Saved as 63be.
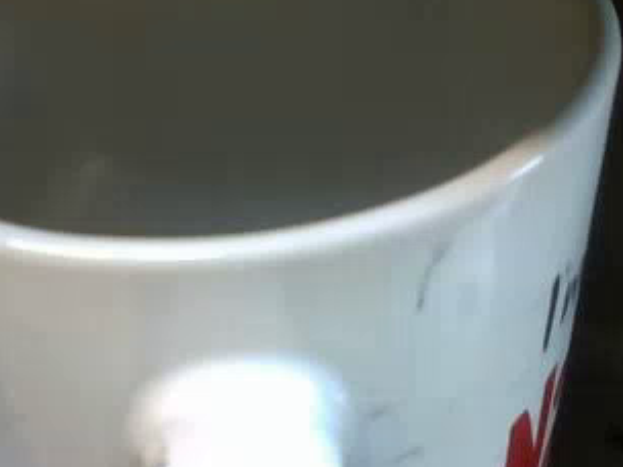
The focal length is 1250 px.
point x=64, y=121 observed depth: 17 cm
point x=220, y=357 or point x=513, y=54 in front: point x=220, y=357
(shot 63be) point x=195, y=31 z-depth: 17 cm
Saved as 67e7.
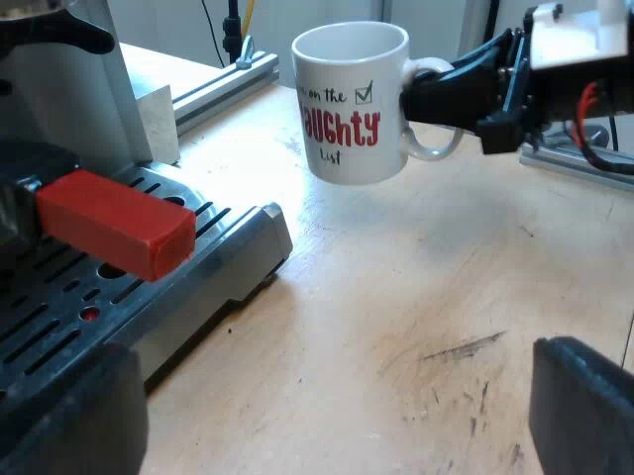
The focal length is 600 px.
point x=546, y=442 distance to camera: 11 cm
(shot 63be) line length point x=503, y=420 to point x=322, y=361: 3 cm
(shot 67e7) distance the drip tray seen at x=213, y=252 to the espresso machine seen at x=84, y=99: 14 cm
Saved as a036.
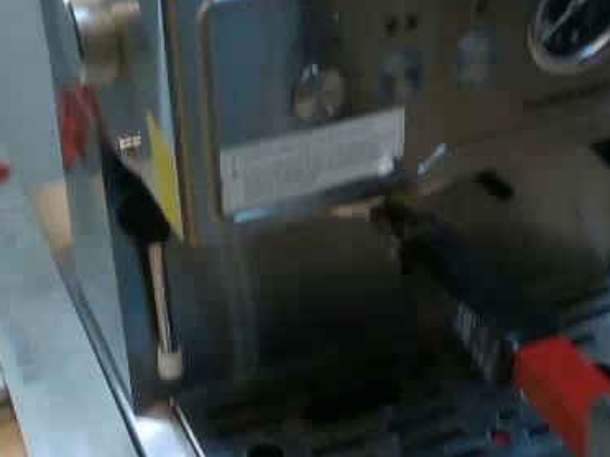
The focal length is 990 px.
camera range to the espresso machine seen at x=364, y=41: 32 cm
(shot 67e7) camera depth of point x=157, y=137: 55 cm
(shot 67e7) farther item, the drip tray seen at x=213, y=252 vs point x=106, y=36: the drip tray seen at x=213, y=252
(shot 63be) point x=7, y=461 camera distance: 12 cm
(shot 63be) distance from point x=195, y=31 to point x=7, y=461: 7 cm
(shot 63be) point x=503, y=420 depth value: 13 cm
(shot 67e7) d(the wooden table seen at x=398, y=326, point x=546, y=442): 31 cm
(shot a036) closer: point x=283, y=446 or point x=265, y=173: point x=265, y=173
